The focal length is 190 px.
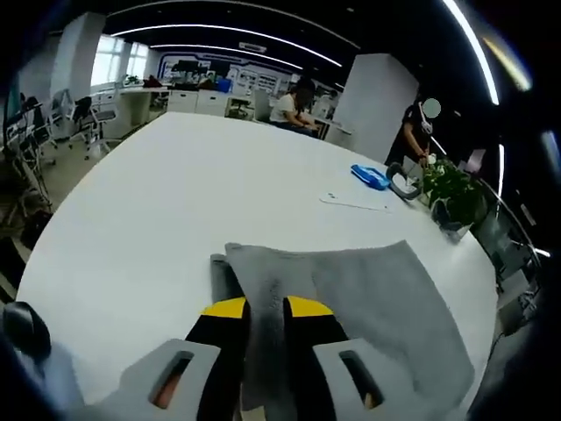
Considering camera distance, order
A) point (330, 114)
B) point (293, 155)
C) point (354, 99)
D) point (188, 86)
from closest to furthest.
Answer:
point (293, 155)
point (188, 86)
point (354, 99)
point (330, 114)

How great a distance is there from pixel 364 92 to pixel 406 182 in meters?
3.27

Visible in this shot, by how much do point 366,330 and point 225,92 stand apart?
3.39 metres

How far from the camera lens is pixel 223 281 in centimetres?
15.9

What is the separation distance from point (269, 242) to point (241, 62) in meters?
6.03

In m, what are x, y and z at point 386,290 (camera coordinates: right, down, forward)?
(0.157, 0.107, 0.206)

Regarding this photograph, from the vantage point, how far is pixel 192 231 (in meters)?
0.20

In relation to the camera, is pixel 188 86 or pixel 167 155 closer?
pixel 167 155

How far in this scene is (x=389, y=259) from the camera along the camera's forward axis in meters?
0.27

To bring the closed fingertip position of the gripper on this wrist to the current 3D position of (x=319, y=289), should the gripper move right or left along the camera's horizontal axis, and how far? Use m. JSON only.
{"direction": "right", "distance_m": 0.053}

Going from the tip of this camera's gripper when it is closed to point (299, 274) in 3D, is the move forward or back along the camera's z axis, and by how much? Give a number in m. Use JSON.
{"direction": "forward", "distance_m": 0.061}

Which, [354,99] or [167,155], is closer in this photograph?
[167,155]

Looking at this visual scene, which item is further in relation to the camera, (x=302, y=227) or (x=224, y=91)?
(x=224, y=91)

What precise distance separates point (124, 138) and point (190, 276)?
317.9 cm

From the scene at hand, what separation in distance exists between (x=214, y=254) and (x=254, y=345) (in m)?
0.10

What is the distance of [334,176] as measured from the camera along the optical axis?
499mm

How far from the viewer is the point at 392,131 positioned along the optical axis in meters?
2.38

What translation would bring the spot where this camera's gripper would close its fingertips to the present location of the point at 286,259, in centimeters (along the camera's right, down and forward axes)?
(1.7, -0.2, 6.7)

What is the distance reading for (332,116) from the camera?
3.59 meters

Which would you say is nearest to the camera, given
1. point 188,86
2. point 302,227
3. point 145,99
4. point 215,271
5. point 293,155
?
point 215,271

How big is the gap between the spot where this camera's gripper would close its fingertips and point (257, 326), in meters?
0.04

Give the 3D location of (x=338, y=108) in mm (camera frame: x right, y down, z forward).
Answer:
(1421, -2259, 3367)

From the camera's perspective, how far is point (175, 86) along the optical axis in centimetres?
181.6

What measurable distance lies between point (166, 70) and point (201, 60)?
1116 mm

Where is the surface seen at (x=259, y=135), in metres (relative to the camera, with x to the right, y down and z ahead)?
(-0.049, -0.275, 0.618)

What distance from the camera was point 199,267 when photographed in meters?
0.17

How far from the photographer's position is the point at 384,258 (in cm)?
26.4
